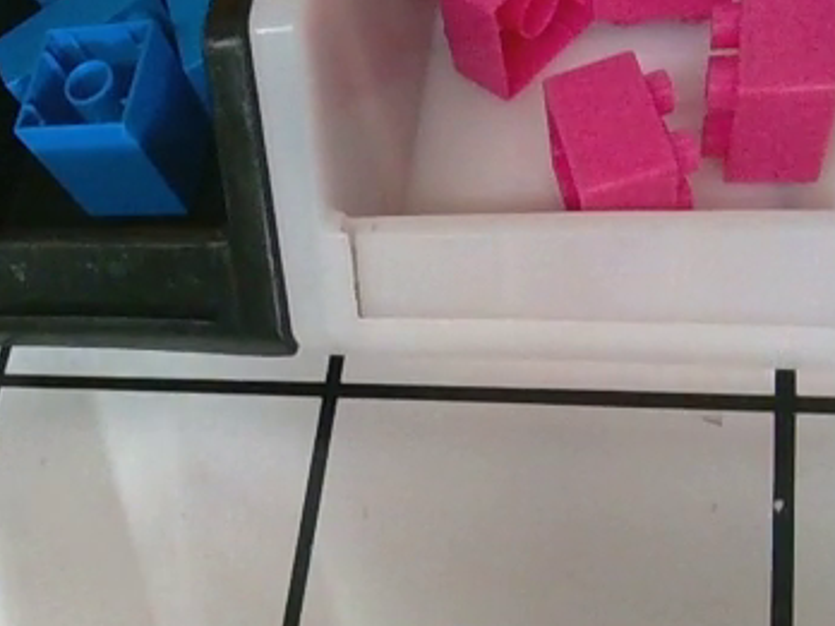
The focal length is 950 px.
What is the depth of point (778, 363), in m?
0.175
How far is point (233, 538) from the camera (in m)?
0.226
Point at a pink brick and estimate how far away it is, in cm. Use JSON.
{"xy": [617, 157], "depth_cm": 19.0}
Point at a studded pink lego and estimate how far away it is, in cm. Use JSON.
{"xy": [771, 92], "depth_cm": 18.6}
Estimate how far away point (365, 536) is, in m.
0.216
